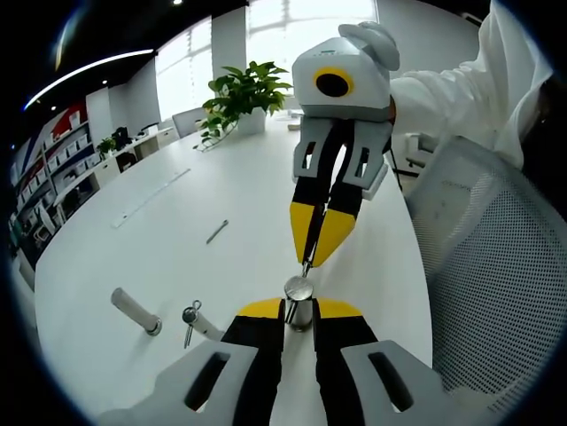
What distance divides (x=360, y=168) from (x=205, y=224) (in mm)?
248

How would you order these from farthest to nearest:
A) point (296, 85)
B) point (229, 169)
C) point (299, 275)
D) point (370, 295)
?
point (229, 169), point (299, 275), point (370, 295), point (296, 85)

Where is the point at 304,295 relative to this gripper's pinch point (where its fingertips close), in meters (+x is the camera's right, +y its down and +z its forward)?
(0.002, -0.006, 0.001)

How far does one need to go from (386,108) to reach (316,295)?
18.3 centimetres

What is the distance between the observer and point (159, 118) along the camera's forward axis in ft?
9.165

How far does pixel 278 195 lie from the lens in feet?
1.118

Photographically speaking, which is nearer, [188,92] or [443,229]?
[443,229]

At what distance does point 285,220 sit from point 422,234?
24.0 centimetres

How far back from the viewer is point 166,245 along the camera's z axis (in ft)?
0.796

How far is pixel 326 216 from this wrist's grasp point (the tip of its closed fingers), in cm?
6.5

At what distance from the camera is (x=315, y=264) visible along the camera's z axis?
13.8 cm

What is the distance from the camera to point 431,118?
0.512 ft

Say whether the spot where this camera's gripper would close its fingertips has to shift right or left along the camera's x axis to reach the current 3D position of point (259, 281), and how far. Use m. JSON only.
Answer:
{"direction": "left", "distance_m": 0.044}

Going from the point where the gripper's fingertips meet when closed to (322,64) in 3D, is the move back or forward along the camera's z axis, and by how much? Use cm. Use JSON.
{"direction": "back", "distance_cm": 2.6}

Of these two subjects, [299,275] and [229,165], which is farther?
[229,165]

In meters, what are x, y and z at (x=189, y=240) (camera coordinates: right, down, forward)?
(-0.162, 0.037, 0.251)

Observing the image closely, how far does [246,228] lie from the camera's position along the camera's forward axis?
272 mm

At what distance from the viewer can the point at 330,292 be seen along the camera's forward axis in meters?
0.184

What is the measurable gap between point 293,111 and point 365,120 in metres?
1.463

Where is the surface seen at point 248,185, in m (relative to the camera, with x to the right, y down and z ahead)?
(-0.099, -0.067, 0.382)

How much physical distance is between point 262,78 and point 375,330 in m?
0.920

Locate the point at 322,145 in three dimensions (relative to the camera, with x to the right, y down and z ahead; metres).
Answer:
(0.023, -0.059, 0.146)

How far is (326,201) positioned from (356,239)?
4.65 inches

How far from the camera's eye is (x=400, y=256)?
21.4 cm

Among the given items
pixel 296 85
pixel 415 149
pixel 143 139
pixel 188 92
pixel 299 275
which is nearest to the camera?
pixel 296 85

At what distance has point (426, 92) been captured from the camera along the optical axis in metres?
0.142
